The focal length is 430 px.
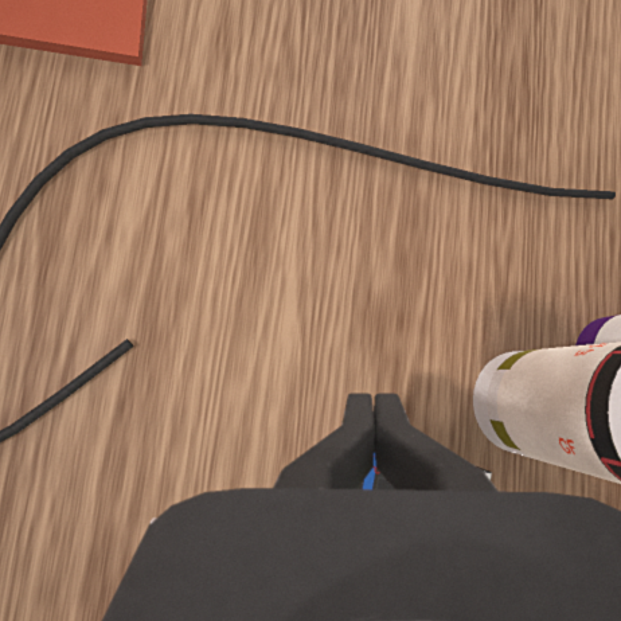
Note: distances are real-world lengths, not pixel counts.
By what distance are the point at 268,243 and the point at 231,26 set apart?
5.15 inches

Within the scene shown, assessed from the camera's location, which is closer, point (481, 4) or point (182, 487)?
point (182, 487)

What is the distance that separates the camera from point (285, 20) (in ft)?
0.868

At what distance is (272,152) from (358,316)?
0.348 feet

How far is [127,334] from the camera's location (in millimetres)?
224

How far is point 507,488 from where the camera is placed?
242 mm

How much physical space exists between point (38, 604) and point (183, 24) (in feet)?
1.015

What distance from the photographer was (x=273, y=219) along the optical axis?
245 mm

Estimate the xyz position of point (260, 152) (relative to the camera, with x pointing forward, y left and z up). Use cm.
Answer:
(25.0, 2.8, 9.0)

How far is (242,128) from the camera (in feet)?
0.822

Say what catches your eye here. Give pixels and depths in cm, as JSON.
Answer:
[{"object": "tile", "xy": [54, 2], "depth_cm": 23.7}, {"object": "bottle", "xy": [605, 411], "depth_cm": 15.4}]

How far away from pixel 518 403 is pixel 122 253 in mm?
216

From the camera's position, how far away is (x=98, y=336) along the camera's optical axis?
22.2cm

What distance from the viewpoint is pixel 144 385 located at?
0.728 ft

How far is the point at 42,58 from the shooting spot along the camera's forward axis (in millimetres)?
239

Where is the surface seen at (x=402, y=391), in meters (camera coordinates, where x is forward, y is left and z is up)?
(0.241, -0.053, -0.047)

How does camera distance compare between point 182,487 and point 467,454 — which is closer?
point 182,487
